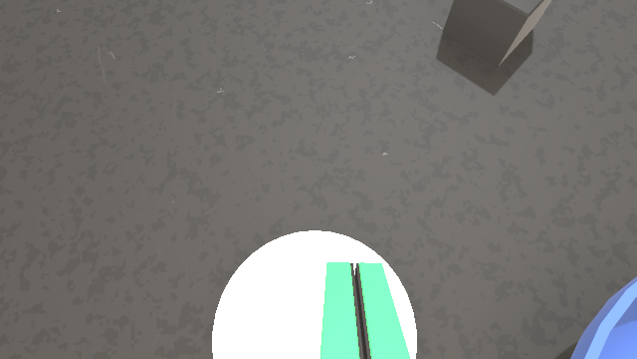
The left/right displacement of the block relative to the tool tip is 0.076 m to the right.
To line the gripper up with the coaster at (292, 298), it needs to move 0.023 m to the left.
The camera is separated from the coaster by 0.162 m.
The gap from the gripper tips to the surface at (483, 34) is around 0.158 m.
